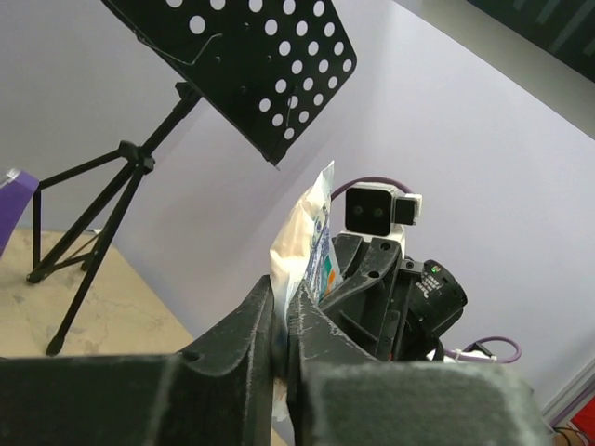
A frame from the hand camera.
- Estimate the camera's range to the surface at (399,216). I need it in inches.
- 12.1 inches.
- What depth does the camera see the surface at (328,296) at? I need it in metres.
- 0.211 metres.
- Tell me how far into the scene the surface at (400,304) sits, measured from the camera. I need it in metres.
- 0.274 metres.
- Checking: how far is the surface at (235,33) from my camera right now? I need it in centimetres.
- 51.4 centimetres.
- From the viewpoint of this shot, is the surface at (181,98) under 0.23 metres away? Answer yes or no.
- No.
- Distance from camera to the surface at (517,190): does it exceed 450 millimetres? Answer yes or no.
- Yes.
